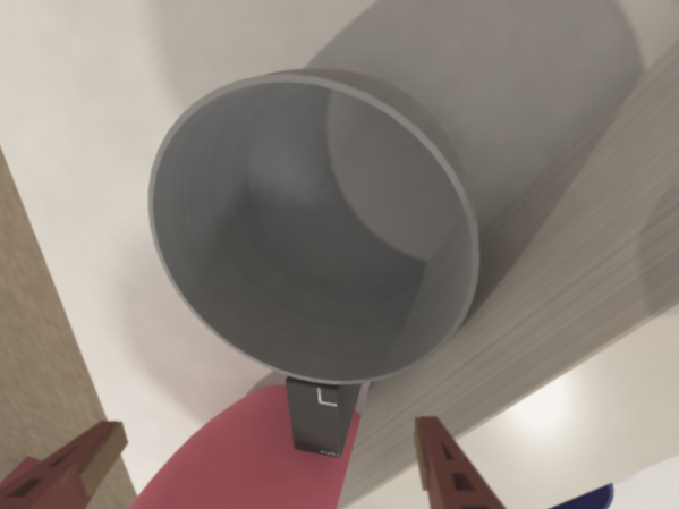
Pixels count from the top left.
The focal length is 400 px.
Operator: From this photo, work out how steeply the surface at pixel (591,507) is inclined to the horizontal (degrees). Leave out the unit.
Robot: 88
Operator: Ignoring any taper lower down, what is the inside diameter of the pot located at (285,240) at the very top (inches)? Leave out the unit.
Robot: 5.7
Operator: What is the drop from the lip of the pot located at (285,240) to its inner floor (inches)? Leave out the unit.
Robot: 3.2
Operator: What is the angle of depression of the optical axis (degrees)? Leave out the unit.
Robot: 57
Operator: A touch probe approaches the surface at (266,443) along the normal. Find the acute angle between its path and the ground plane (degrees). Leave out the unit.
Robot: 10
